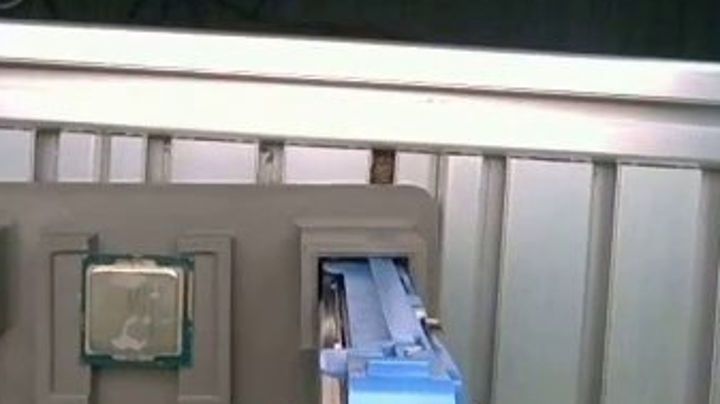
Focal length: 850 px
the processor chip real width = 3.5cm
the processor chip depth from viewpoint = 27.9cm
